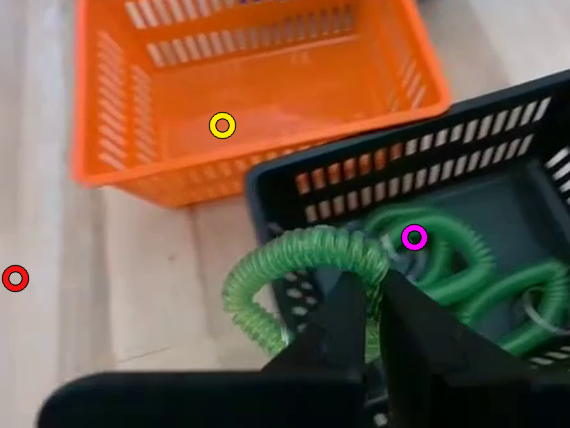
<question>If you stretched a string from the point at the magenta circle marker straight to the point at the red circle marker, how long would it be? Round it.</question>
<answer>About 19 cm.</answer>
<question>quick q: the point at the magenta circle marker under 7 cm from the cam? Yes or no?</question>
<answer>No.</answer>
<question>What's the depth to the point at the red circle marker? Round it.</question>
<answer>About 21 cm.</answer>
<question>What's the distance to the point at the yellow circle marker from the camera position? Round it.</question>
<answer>About 23 cm.</answer>
